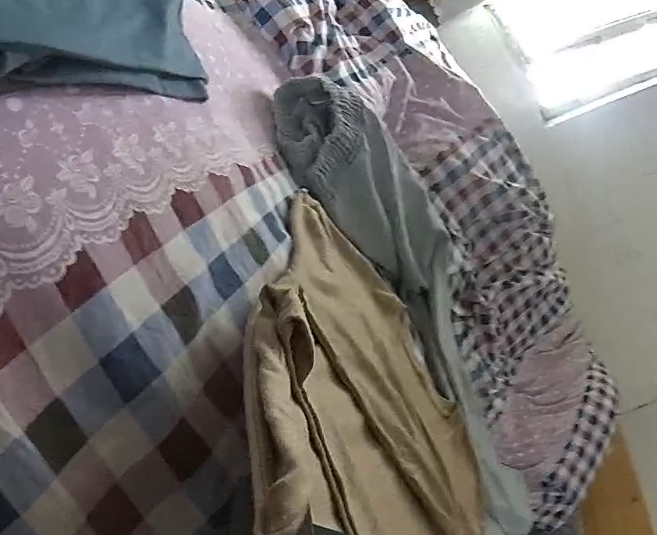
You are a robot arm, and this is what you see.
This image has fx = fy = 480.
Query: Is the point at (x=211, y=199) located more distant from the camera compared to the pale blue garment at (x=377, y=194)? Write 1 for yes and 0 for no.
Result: 0
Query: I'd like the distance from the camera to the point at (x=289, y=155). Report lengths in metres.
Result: 0.544
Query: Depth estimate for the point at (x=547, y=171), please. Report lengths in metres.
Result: 1.431
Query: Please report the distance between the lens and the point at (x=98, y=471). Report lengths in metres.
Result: 0.181
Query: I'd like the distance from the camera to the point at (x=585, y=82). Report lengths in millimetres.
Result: 1380
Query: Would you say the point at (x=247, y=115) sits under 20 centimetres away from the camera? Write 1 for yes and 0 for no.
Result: 0
